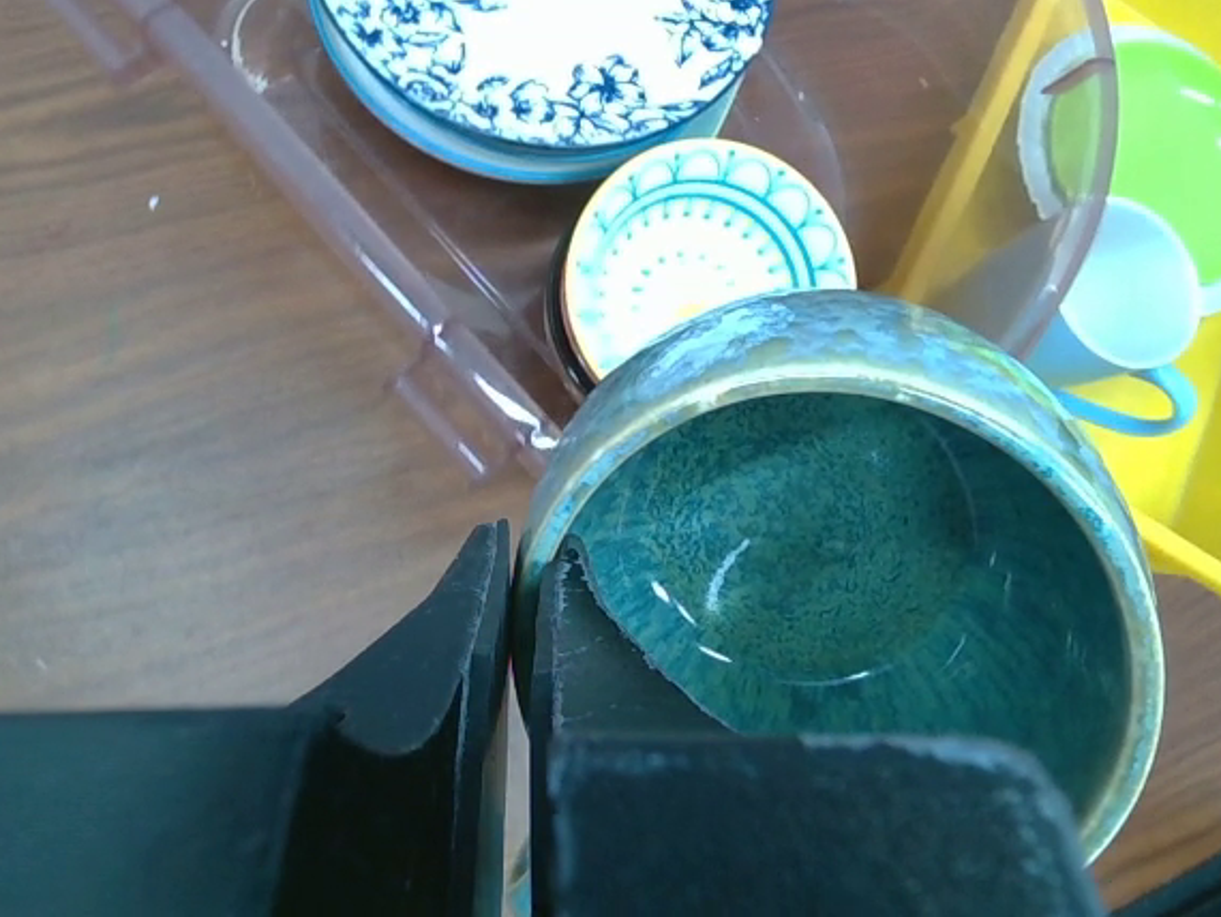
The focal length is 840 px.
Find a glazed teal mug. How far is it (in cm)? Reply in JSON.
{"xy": [847, 521], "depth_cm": 16.7}
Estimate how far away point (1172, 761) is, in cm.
46.2
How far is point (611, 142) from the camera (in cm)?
36.0
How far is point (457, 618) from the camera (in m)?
0.10
